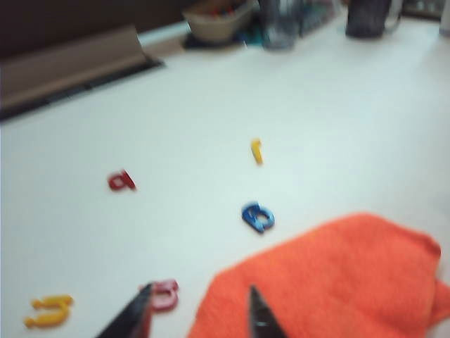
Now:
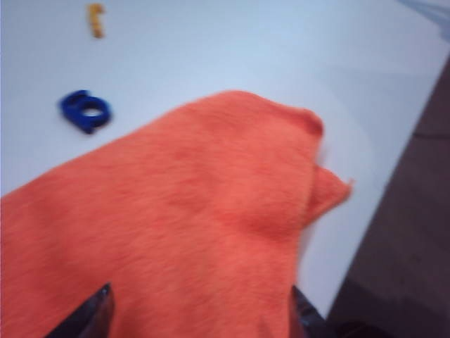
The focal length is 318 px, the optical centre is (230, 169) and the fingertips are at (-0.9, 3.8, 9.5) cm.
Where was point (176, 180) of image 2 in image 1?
[330, 278]
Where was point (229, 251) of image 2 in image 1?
[369, 334]
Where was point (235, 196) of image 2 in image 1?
[372, 295]
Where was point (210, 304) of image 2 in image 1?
out of view
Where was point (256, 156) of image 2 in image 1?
[387, 267]
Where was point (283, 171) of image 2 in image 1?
[409, 281]
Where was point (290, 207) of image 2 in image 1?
[416, 310]
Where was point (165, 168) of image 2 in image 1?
[322, 268]
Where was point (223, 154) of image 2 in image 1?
[361, 262]
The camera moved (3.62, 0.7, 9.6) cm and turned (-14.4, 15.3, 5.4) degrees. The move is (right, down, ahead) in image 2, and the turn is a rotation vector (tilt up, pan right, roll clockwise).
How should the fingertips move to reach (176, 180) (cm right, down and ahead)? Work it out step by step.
Same point in image 1: (330, 278)
Lens distortion: small
Corrected for the turn = (330, 278) rotated by (14.4, -15.3, -5.4) degrees = (244, 186)
Disparity in x = 244 - 176 = 68 px
Pixels from centre = 244 - 230 = 14 px
Depth = (focal length × move right - pixels from centre × move ahead) / disparity = (318 × 3.62 - 14 × 9.6) / 68 = (1151.16 - 134.4) / 68 = 1016.76 / 68 = 15.0 cm
Right of the camera = (x - centre x) × depth / focal length = (176 - 230) × 15.0 / 318 = -2.5 cm
Down from the camera = (y - centre y) × depth / focal length = (180 - 169) × 15.0 / 318 = 0.5 cm
Offset = (right, down, depth) - fingertips = (-2.5, 0.5, 15.0) - (-0.9, 3.8, 9.5) = (-1.6, -3.3, 5.5) cm
Between the fingers? no
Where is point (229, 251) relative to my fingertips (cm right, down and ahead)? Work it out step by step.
Same point in image 1: (369, 334)
Lens distortion: small
Corrected for the turn = (369, 334) rotated by (14.4, -15.3, -5.4) degrees = (278, 227)
Disparity in x = 278 - 229 = 49 px
Pixels from centre = 278 - 230 = 48 px
Depth = (focal length × move right - pixels from centre × move ahead) / disparity = (318 × 3.62 - 48 × 9.6) / 49 = (1151.16 - 460.8) / 49 = 690.36 / 49 = 14.1 cm
Right of the camera = (x - centre x) × depth / focal length = (229 - 230) × 14.1 / 318 = 0.0 cm
Down from the camera = (y - centre y) × depth / focal length = (251 - 169) × 14.1 / 318 = 3.6 cm
Offset = (right, down, depth) - fingertips = (0.0, 3.6, 14.1) - (-0.9, 3.8, 9.5) = (0.9, -0.2, 4.6) cm
Between the fingers? no
